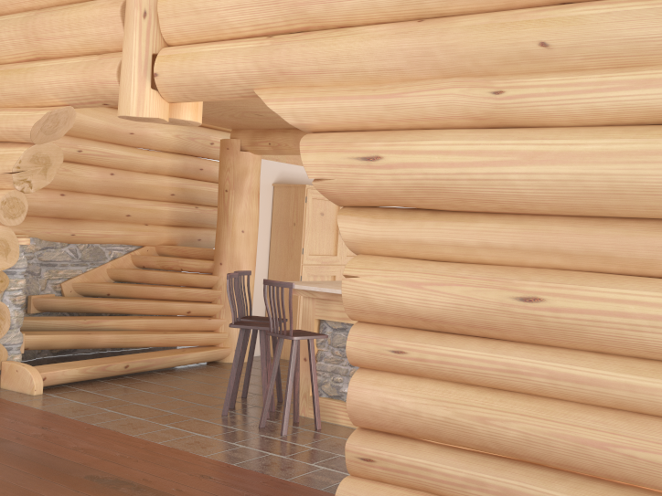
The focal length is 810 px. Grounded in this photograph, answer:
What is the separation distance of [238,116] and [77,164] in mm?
2332

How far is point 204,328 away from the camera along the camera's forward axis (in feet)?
34.6

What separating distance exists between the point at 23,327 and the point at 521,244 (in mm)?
6523

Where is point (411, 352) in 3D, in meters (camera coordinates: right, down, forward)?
(0.51, 0.66, 5.08)

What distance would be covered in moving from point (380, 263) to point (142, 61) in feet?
9.14

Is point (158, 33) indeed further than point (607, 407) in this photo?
Yes

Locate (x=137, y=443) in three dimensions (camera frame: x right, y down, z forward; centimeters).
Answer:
(-152, 155, 649)

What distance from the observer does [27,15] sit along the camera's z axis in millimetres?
7717

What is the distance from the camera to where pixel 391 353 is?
17.0ft

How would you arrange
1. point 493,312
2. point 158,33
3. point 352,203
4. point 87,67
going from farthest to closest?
point 87,67 → point 158,33 → point 352,203 → point 493,312

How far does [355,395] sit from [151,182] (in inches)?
263

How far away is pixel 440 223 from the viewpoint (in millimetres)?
5119

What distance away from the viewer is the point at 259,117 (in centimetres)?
939

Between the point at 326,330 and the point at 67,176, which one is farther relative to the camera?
the point at 67,176

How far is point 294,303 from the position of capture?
11.1 metres

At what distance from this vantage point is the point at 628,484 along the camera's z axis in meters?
4.40

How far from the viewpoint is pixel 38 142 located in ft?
25.7

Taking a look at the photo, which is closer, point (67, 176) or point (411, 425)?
point (411, 425)

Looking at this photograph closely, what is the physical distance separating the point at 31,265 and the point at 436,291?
648 cm

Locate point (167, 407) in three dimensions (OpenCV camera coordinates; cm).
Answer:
(-155, 152, 781)

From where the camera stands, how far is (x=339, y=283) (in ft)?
27.2

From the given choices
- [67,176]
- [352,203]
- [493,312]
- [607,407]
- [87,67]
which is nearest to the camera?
[607,407]

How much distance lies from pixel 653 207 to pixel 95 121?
7.80 m
